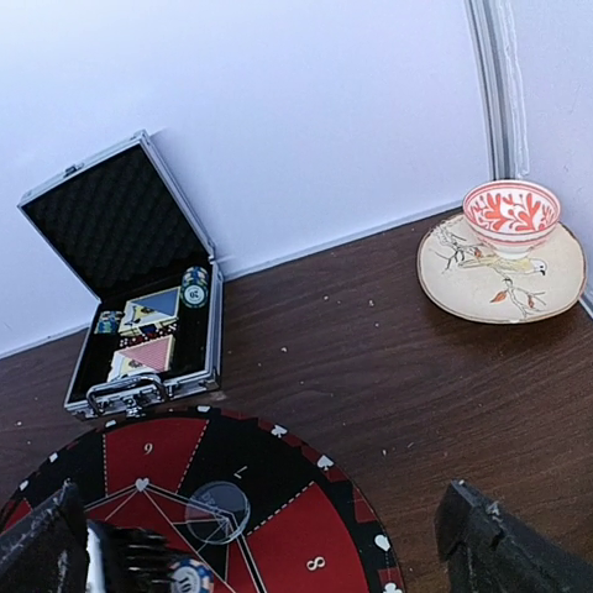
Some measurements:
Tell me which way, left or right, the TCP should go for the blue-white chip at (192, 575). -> Hmm, left.
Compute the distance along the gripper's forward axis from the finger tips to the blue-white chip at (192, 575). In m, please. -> About 0.087 metres along the axis.
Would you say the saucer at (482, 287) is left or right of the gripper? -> My answer: right.
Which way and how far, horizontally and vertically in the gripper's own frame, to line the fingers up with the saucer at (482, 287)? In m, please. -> You'd move 0.237 metres right and 0.071 metres down.
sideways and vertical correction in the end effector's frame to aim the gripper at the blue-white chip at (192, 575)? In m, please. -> Move 0.050 metres left and 0.199 metres down.
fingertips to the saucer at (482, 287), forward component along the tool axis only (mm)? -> Around 315 millimetres forward.
